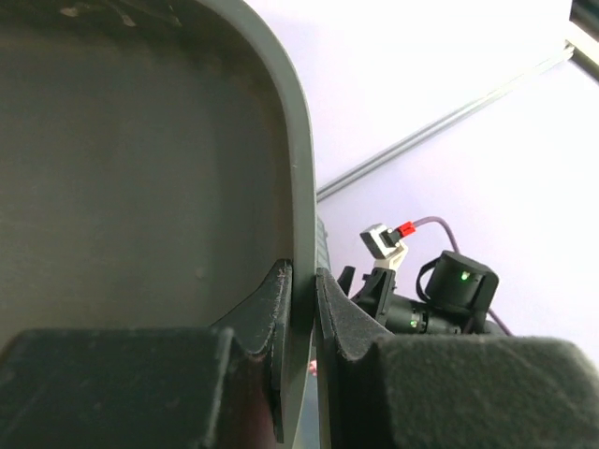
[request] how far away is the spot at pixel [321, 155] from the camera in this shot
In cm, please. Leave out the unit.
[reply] 101.3
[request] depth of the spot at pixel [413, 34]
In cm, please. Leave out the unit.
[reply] 77.9
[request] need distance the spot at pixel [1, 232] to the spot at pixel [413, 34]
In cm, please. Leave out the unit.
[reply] 82.6
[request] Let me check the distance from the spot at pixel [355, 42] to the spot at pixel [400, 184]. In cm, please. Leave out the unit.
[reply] 42.7
